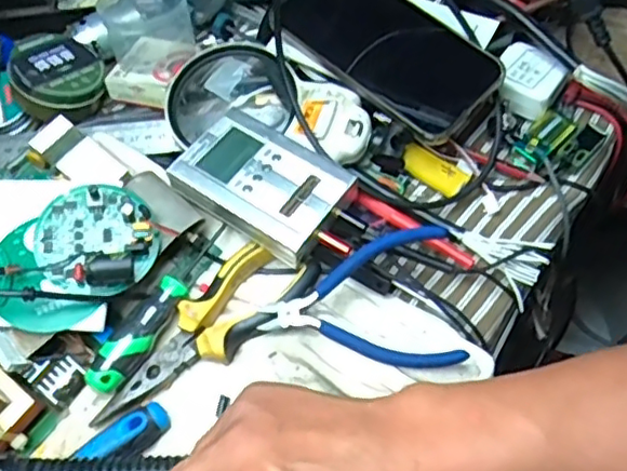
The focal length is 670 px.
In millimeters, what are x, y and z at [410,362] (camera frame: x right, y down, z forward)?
(56, 73, 384)

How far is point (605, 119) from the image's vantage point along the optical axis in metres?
0.493

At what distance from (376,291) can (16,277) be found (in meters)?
0.217

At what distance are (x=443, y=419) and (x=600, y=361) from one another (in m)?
0.083

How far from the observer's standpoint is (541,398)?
0.316 meters

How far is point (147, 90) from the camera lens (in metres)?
0.489

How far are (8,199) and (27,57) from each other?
0.123 m

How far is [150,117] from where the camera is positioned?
0.502 m

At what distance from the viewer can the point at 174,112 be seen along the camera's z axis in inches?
18.95

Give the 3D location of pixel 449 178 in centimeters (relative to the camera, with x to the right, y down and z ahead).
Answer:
(9.5, -4.0, 46.8)

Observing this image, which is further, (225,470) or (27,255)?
(27,255)

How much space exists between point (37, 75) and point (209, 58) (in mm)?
122

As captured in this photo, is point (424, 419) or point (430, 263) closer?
point (424, 419)

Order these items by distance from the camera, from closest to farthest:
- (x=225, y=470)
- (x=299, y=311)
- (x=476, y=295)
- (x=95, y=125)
(x=225, y=470)
(x=299, y=311)
(x=476, y=295)
(x=95, y=125)

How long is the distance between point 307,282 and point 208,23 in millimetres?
234

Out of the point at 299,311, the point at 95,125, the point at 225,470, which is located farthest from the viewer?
the point at 95,125

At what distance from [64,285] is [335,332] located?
161 mm

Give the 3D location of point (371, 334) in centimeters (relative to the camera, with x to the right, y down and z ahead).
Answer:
(3.6, 6.2, 41.6)

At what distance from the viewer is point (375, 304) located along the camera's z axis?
0.424 meters

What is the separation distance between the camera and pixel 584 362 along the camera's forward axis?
32.8cm

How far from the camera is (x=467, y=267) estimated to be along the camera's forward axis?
1.395 feet

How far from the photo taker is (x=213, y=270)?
0.438 metres

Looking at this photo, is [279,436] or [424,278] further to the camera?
[424,278]
